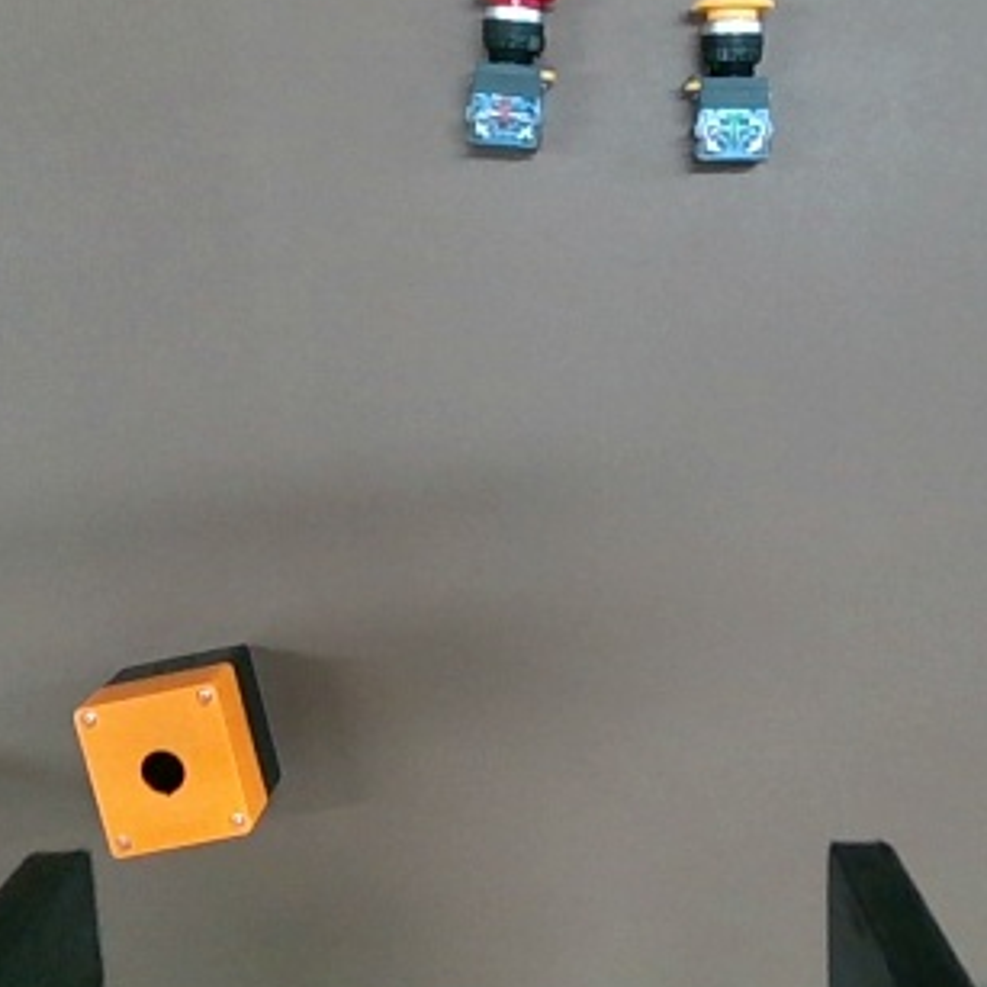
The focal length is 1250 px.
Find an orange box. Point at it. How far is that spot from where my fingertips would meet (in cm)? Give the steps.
Where the fingertips would meet: at (462, 869), depth: about 16.4 cm
Orange box: at (175, 741), depth: about 59.4 cm
Ahead = object depth - fingertip depth = 59.4 - 16.4 = 43.0 cm
Right of the fingertips: about -16.6 cm
Down from the fingertips: about 9.6 cm
Straight-line distance = sqrt(ahead^2 + right^2 + down^2) = sqrt(43.0^2 + (-16.6)^2 + 9.6^2) = 47.1 cm
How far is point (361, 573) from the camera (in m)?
0.647
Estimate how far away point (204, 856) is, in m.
0.669
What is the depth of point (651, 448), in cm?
63.4
